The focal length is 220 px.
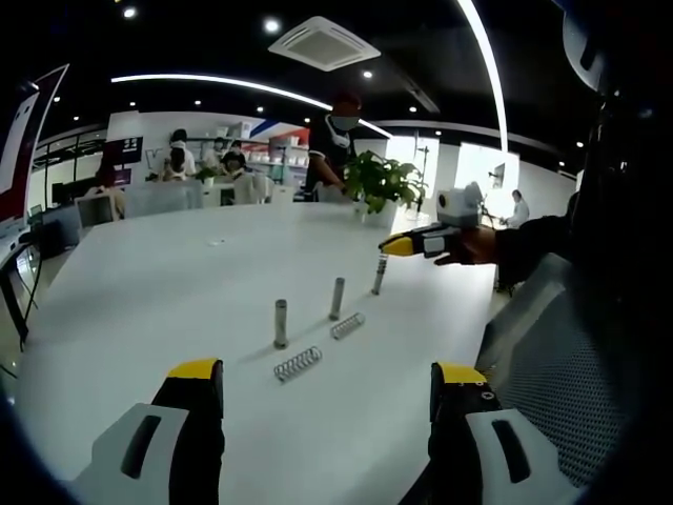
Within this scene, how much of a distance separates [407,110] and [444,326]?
18.164ft

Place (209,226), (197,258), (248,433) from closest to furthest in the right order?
(248,433)
(197,258)
(209,226)

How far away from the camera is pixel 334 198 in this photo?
1.605 meters

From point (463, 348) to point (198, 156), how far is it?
5.579 m

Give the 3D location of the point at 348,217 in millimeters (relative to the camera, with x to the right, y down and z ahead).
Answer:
(79, -216, 1117)

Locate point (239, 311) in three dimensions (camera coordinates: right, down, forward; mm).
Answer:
(-127, 71, 276)

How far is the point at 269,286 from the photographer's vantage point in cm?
35.5

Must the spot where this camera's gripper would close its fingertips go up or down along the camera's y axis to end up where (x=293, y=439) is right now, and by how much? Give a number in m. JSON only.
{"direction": "down", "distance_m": 0.079}

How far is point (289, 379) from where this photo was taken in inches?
7.41

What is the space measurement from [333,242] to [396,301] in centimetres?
33.1

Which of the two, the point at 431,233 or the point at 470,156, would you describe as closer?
the point at 431,233

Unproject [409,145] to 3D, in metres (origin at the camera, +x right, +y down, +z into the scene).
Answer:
(1.966, -2.925, 4.939)

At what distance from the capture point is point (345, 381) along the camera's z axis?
194 millimetres

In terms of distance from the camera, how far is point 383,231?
2.839 ft

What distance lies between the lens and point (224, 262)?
0.420m

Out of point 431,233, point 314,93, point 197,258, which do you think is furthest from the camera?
point 314,93

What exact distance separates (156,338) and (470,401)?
11.64 inches

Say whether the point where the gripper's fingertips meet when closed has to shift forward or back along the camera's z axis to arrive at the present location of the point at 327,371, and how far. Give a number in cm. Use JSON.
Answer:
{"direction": "forward", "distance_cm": 8.7}

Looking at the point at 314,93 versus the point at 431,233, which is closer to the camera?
the point at 431,233

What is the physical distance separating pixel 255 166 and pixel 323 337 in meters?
4.825

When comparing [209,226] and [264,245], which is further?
[209,226]

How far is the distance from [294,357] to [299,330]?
2.03 inches

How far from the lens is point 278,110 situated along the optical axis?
15.144 feet

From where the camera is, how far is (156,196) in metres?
0.825

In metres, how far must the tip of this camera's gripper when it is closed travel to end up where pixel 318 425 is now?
0.082

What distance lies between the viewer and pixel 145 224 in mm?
639

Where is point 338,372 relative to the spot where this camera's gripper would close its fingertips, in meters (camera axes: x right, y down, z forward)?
(0.002, 0.055, 0.088)
